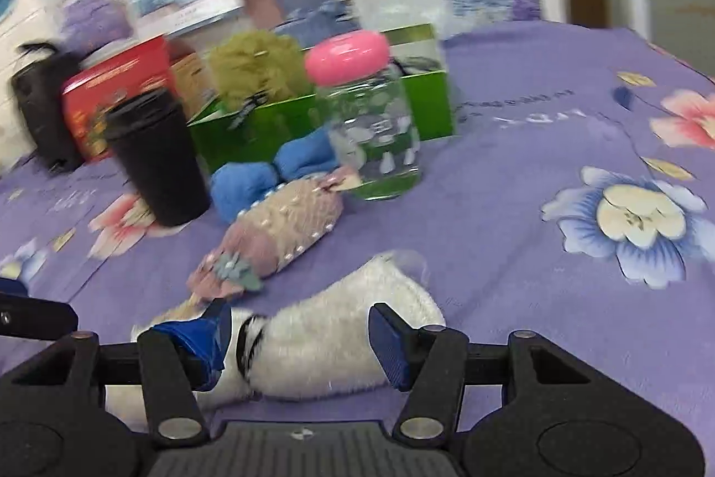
In terms of the image's left and right, which way does the pink lid go to reach the black cup?
left
Up or down in the image: which way must the pink lid move to reach the black cup?
down
